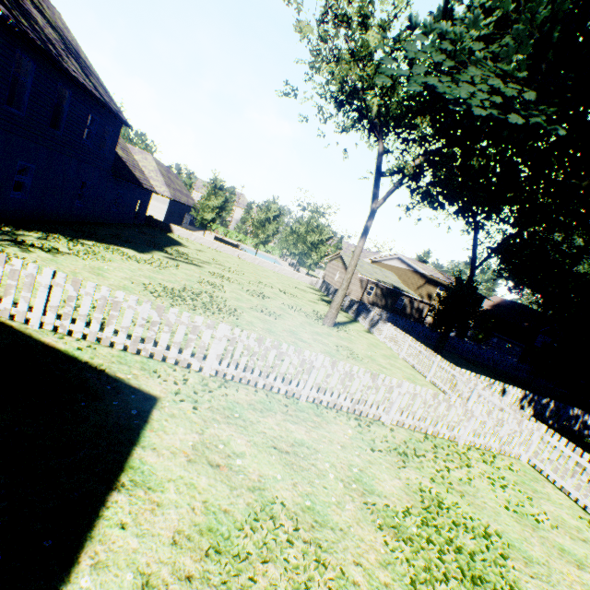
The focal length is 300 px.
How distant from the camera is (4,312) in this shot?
585 centimetres

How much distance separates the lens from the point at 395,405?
784 cm

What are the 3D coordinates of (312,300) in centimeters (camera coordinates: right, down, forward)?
(139, 49, 2398)

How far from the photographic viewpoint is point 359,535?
425cm

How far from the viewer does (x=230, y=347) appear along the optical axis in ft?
22.2

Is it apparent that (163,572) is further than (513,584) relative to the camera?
No

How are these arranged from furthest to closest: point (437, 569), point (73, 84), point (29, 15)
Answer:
point (73, 84)
point (29, 15)
point (437, 569)

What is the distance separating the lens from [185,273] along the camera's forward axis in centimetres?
1606

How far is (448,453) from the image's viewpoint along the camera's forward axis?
7547mm

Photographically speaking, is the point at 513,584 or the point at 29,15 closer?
the point at 513,584

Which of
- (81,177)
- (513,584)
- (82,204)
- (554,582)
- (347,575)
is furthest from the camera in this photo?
(82,204)

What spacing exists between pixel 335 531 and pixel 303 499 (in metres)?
0.59

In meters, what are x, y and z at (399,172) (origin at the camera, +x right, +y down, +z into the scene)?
(5.29, -6.18, 14.91)

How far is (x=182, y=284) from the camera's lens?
13.6 meters

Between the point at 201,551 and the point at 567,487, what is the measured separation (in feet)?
32.3

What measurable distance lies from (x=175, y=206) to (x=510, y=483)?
1678 inches

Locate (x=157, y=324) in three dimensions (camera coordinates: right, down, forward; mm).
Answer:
(-2982, 628, 6383)

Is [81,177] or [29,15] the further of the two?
[81,177]

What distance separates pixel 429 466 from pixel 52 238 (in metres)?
16.1

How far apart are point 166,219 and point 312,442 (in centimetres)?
3828

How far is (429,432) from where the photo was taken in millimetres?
8227

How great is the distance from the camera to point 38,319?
5980 millimetres

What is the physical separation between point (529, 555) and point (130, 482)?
22.2ft
